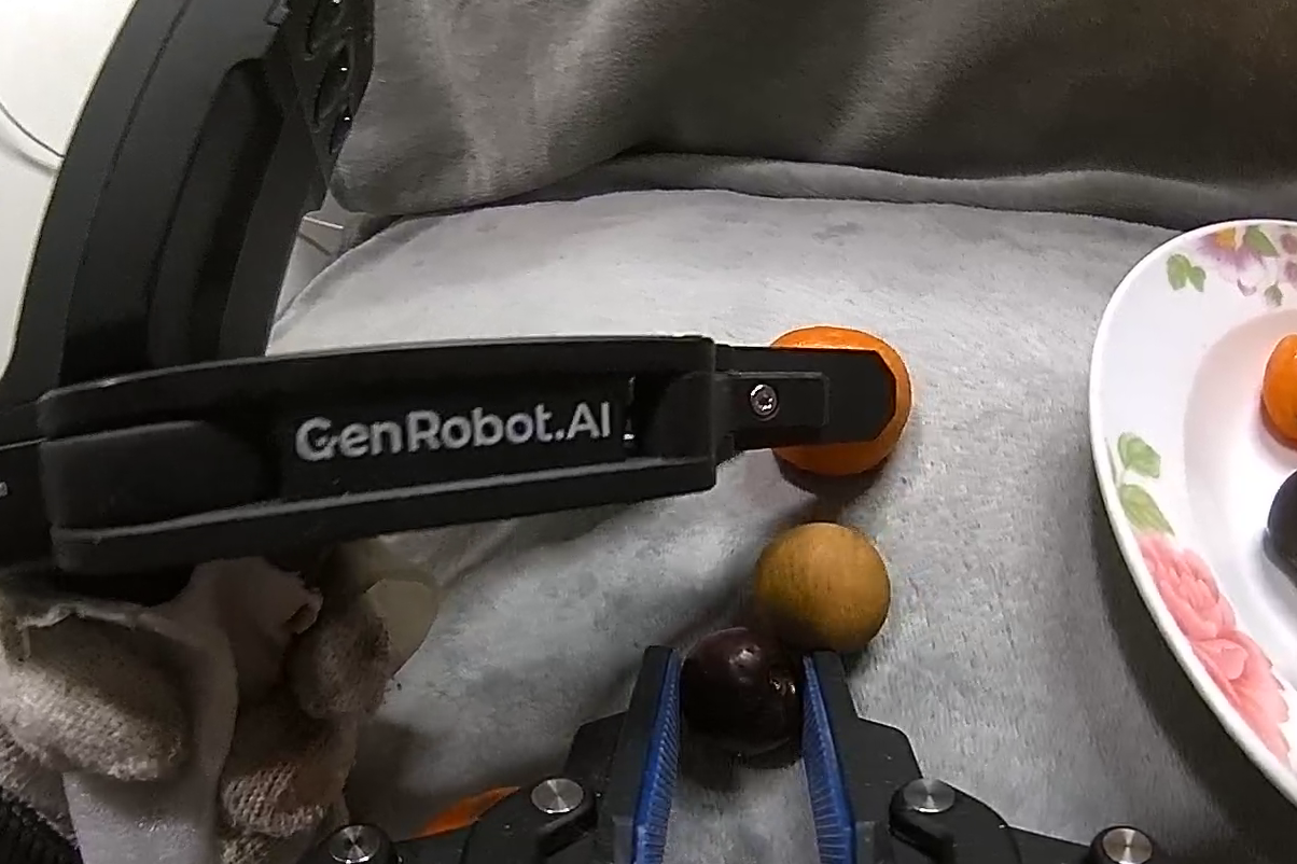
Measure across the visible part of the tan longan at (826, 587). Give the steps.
Actual size ≈ 2.7 cm
Edges: (754, 573), (891, 600)
Size in the image = sqrt((891 - 754)^2 + (600 - 573)^2) = 140 px
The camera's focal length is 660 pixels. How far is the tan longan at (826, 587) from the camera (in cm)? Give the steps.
Distance = focal length * actual size / size in the image = 660 * 2.7 / 140 = 12.7 cm
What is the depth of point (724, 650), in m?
0.119
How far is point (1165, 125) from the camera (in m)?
0.167
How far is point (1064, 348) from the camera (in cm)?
16.4
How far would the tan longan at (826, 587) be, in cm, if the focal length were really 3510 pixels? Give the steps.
Distance = focal length * actual size / size in the image = 3510 * 2.7 / 140 = 67.7 cm
